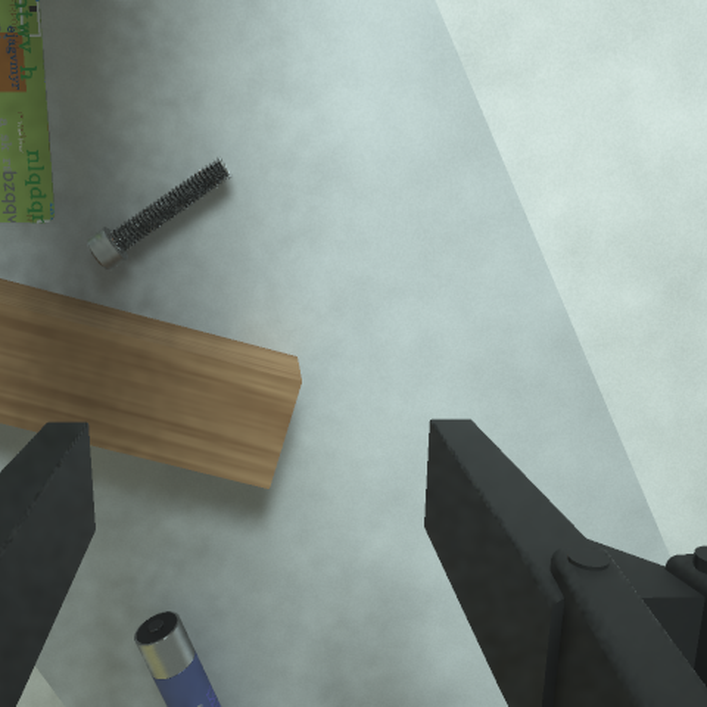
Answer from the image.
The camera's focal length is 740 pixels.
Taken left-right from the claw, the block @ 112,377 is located 4.5 cm left.
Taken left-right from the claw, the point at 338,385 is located 2.8 cm right.
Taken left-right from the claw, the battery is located 3.1 cm left.
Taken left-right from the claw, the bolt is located 3.3 cm left.
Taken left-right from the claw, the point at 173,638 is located 3.2 cm left.
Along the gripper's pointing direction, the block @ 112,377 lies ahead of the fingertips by 8.4 cm.
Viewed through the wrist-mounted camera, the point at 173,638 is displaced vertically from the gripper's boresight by 10.7 cm down.
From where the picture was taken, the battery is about 26.9 cm away.
